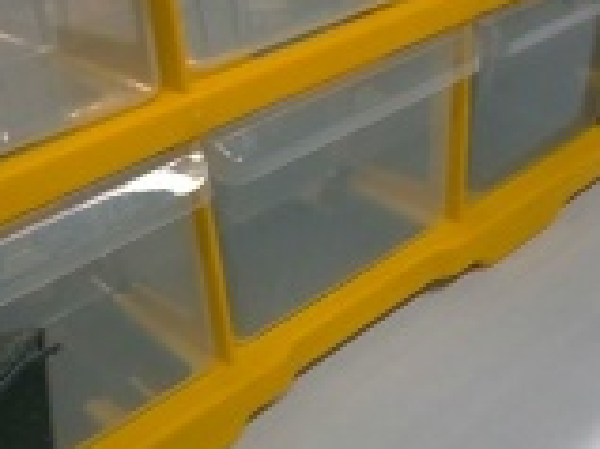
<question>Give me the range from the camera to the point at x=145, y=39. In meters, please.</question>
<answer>about 0.217 m</answer>
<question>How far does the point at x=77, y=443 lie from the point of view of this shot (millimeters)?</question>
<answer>about 240 mm</answer>
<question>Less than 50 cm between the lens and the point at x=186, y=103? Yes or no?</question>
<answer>yes</answer>
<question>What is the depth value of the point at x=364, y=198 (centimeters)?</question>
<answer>about 30.2 cm</answer>
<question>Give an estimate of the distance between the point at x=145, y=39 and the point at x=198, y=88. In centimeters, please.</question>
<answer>about 1.9 cm</answer>
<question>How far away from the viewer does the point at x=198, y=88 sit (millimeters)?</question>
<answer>about 228 mm</answer>
